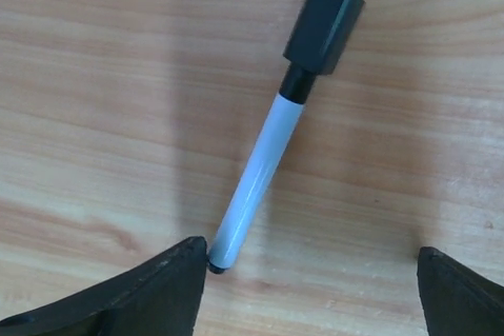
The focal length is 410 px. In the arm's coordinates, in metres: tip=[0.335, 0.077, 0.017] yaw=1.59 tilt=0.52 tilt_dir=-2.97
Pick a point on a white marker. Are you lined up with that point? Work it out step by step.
White marker: pixel (330, 11)
Going straight down, the gripper lands at: (312, 244)
Gap right in the image ≈ 0.006 m
Gap up in the image ≈ 0.079 m
Image right, in the arm's axes = (cos(yaw), sin(yaw)) = (cos(1.59), sin(1.59)) = (-0.019, 1.000)
Image up, in the arm's axes = (-sin(yaw), cos(yaw)) = (-1.000, -0.019)
Move = gap right × image right + gap up × image up = 0.006 × (-0.019, 1.000) + 0.079 × (-1.000, -0.019) = (-0.079, 0.004) m
Target = tip + move = (0.335, 0.077) + (-0.079, 0.004) = (0.256, 0.081) m
Length of the move = √((-0.079)² + 0.004²) = 0.079 m
Lined up (within 0.02 m)? 0.079 ≥ 0.02, so no
